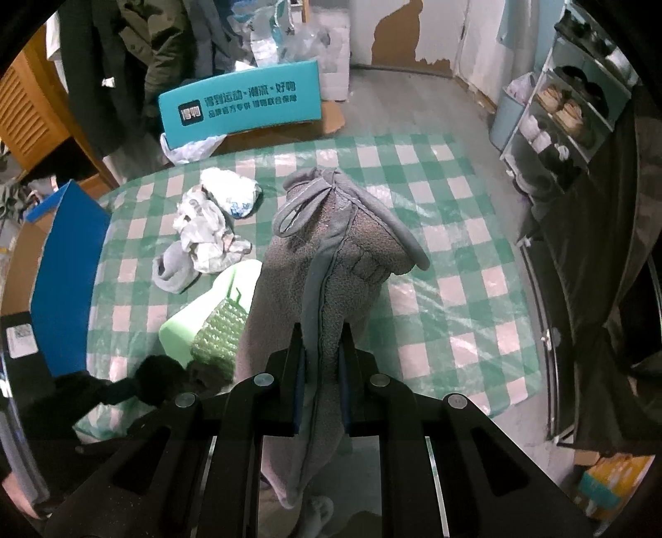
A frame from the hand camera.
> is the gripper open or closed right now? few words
Partly open, around grey fabric
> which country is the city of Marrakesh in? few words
Morocco
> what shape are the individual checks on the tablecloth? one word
Square
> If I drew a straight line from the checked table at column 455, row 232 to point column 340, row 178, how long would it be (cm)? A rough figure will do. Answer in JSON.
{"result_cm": 24}
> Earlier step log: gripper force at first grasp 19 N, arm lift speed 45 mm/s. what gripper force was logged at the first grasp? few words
19 N
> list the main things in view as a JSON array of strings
["grey fabric item", "checked tablecloth", "teal box", "blue box", "crumpled white cloths", "light green cloth", "shoe rack", "shoes", "hanging clothes", "black gripper"]
